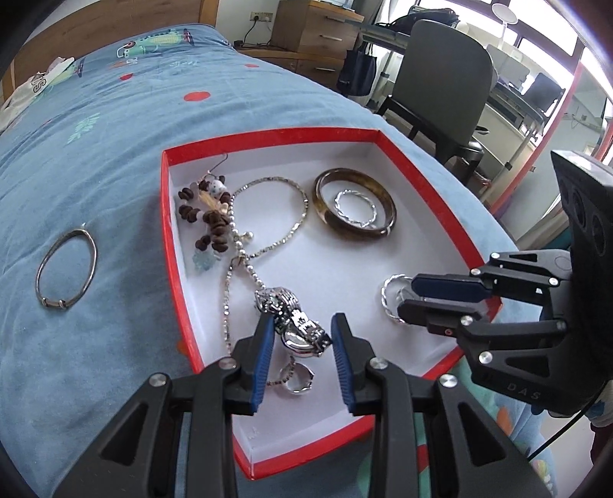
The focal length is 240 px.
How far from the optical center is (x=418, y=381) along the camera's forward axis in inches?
2.75

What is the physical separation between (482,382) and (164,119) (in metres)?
0.38

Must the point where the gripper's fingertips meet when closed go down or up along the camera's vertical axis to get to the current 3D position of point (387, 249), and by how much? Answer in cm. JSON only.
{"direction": "up", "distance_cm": 4.2}

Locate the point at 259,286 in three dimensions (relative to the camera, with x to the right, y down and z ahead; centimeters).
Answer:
(-2.7, 1.7, 14.2)

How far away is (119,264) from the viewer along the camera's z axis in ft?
0.39

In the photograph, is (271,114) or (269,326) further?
(271,114)

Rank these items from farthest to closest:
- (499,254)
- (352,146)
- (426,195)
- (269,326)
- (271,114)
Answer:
(271,114)
(352,146)
(426,195)
(499,254)
(269,326)

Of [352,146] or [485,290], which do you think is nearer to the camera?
[485,290]

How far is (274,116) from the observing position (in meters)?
0.25

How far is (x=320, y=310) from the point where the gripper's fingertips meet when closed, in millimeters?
16

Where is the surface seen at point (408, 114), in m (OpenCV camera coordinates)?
(0.432, -0.588, 0.764)

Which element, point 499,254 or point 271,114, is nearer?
point 499,254

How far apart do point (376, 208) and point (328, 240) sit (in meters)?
0.06

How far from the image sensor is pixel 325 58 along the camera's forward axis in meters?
1.18

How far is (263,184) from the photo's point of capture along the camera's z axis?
0.19 m

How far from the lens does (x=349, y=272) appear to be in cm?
16.0

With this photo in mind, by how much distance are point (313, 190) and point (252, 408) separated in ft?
0.52

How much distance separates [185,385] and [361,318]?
0.365 feet

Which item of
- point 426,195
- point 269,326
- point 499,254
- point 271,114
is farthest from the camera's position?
point 271,114

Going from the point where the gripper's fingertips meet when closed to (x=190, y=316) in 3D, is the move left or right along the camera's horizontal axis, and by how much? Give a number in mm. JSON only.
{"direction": "left", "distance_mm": 60}

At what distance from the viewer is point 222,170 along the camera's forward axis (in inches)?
6.84

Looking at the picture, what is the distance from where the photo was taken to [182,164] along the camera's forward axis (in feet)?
0.50

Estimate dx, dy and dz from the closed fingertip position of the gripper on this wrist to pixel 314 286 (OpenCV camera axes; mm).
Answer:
(7, -17, 19)

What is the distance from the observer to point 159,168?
0.570 feet

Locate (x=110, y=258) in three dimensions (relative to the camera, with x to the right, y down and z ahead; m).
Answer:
(-0.131, 0.000, 0.120)

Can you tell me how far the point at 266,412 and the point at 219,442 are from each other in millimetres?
72

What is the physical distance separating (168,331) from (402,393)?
0.384ft
